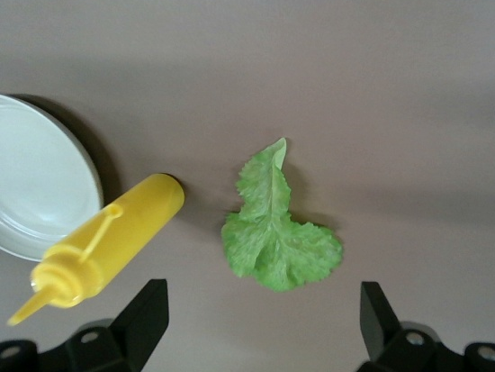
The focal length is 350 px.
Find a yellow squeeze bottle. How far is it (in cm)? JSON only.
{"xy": [81, 264], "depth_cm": 23.6}
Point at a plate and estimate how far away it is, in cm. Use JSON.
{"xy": [50, 190], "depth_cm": 39.4}
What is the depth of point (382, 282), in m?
0.37
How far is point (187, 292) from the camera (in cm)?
42.3
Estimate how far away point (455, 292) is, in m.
0.36
